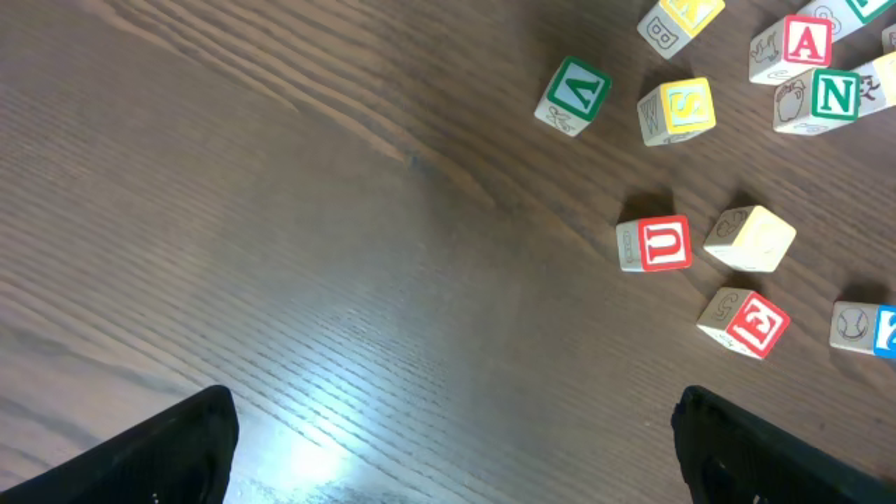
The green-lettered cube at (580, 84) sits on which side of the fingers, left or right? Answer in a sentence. The lateral correction needed for the green-lettered cube at (580, 84) is to the right.
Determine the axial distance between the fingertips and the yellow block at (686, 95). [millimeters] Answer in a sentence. The forward offset of the yellow block at (686, 95) from the gripper's fingertips along the gripper's axis is 206mm.
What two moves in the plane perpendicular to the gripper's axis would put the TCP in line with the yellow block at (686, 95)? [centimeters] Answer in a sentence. The in-plane displacement from the gripper axis to the yellow block at (686, 95) amounts to 13.7cm to the right and 3.9cm up.
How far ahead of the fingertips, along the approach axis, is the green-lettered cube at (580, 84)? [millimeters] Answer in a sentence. The remaining forward travel before the fingers are even with the green-lettered cube at (580, 84) is 205mm.
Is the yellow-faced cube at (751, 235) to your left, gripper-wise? No.
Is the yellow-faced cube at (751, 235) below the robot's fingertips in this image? No.
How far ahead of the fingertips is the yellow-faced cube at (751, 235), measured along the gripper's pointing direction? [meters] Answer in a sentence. The fingertips would draw level with the yellow-faced cube at (751, 235) after a forward move of 0.170m.
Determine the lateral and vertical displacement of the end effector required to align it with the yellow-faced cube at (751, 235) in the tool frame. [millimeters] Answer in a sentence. The sideways and vertical offset from the gripper's axis to the yellow-faced cube at (751, 235) is 175mm to the right and 34mm down.
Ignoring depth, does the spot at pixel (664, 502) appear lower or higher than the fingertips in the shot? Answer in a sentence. In the shot, the spot at pixel (664, 502) appears lower than the fingertips.
